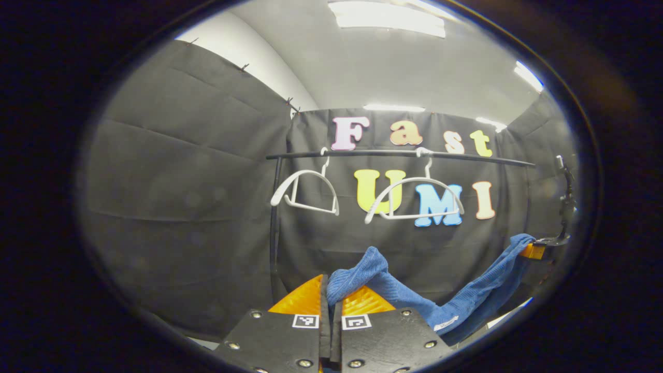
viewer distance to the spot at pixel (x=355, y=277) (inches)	4
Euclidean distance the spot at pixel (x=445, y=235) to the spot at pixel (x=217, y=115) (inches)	62
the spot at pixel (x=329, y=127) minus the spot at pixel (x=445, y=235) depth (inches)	16
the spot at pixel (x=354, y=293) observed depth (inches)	4
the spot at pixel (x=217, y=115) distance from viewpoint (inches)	26
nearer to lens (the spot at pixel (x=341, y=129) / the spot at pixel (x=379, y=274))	spot at pixel (x=379, y=274)
